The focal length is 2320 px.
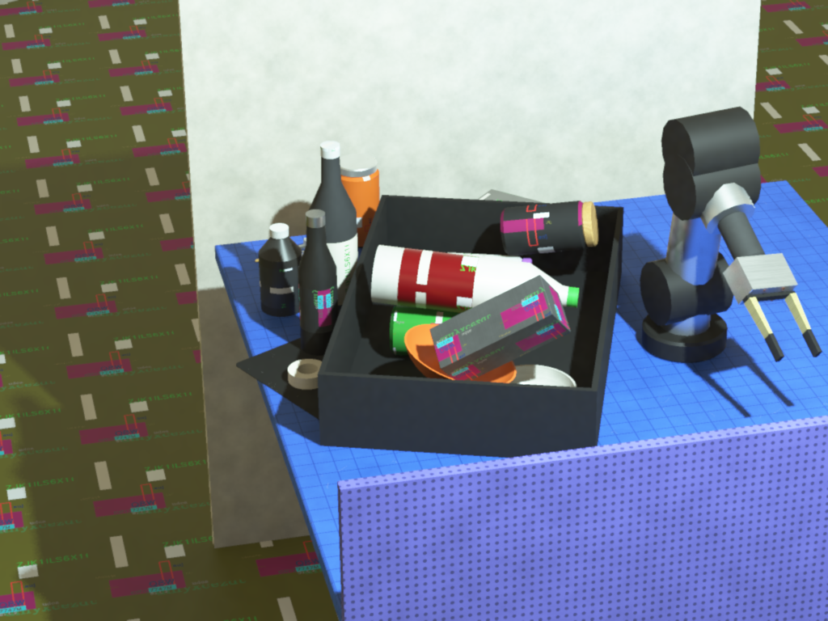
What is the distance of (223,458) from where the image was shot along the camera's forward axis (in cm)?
440.0

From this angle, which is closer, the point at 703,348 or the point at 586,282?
the point at 703,348

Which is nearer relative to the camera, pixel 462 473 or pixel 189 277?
pixel 462 473

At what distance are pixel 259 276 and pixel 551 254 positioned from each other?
0.49 metres

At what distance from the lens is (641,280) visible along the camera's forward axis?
3.61m

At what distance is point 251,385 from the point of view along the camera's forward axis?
14.240 ft

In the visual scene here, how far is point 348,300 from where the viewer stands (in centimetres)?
352.2

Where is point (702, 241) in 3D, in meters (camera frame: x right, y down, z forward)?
(0.433, -0.104, 3.488)

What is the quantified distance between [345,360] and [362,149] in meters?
0.74

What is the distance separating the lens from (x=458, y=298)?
3511mm

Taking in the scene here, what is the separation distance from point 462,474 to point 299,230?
4.633 ft

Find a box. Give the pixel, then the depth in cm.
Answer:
(500,330), 334.7 cm

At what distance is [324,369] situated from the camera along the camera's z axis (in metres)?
3.34

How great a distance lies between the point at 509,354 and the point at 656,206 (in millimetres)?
786

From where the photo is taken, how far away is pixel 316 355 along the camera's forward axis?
361.5 cm

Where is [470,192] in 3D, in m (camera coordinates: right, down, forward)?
(0.103, -0.215, 4.256)

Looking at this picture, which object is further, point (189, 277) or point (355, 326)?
point (189, 277)

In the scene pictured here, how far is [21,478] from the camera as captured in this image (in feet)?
15.49
